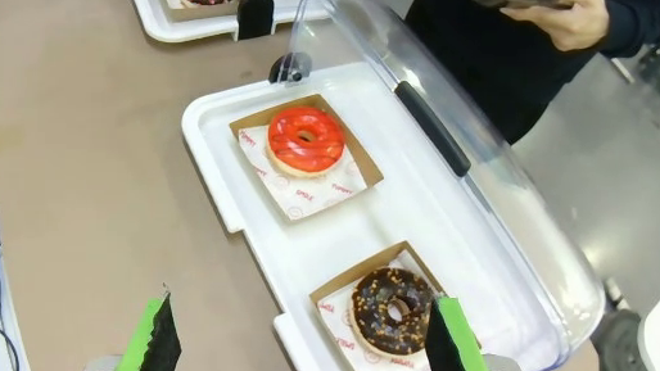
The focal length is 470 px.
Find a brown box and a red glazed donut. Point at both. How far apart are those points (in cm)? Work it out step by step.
Brown box: at (356, 272), depth: about 45.5 cm
Red glazed donut: at (307, 143), depth: about 52.8 cm
Difference across the image: about 14.2 cm
Depth difference = 52.8 - 45.5 = 7.3 cm
Distance = sqrt(difference across the image^2 + depth difference^2) = sqrt(14.2^2 + 7.3^2) = 16.0 cm
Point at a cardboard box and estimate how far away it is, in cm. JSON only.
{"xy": [401, 249], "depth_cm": 47.4}
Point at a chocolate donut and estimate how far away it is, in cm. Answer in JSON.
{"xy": [387, 288], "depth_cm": 44.7}
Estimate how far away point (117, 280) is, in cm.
44.1
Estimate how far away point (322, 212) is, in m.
0.51
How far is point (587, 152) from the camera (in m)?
2.04
